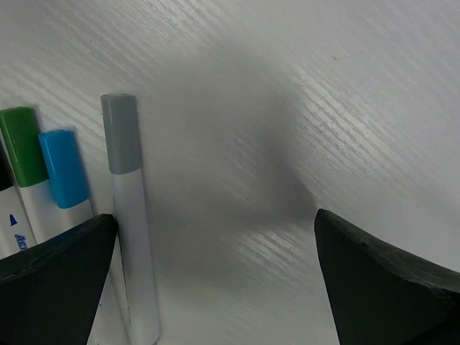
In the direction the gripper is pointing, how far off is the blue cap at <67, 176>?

9 millimetres

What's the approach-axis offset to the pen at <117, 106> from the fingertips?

26 millimetres

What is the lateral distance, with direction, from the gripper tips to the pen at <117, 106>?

37 millimetres to the left

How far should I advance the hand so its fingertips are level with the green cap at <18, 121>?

20 millimetres

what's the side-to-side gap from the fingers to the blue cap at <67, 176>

59 millimetres to the left

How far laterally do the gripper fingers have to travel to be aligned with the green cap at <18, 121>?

75 millimetres to the left

